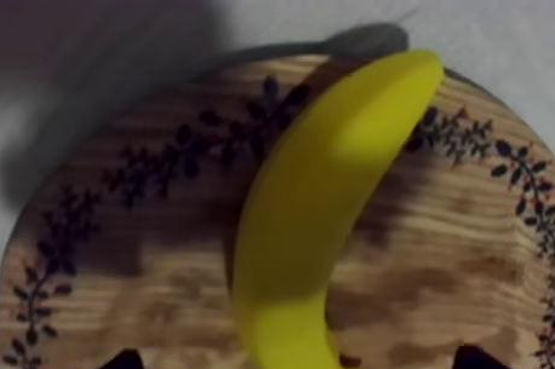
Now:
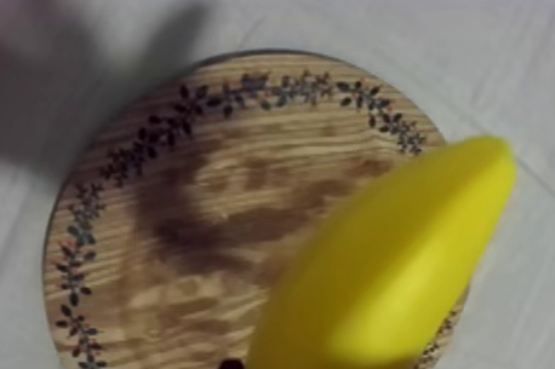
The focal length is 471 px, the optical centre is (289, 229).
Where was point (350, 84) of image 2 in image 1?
[514, 147]
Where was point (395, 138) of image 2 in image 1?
[539, 237]
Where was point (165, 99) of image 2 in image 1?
[236, 90]
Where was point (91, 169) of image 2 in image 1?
[91, 169]
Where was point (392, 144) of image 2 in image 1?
[531, 244]
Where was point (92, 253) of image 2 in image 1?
[68, 287]
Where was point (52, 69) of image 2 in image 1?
out of view
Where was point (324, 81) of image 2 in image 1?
[482, 133]
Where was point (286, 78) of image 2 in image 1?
[433, 111]
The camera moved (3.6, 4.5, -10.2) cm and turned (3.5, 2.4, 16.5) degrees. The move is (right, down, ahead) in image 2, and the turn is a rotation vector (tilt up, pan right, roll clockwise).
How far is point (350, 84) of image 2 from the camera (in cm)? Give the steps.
Same point in image 1: (514, 147)
Lens distortion: too large to triangulate
Depth ≈ 28.6 cm
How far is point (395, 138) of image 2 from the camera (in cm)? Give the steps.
Same point in image 1: (539, 237)
Lens distortion: too large to triangulate
Depth ≈ 30.7 cm
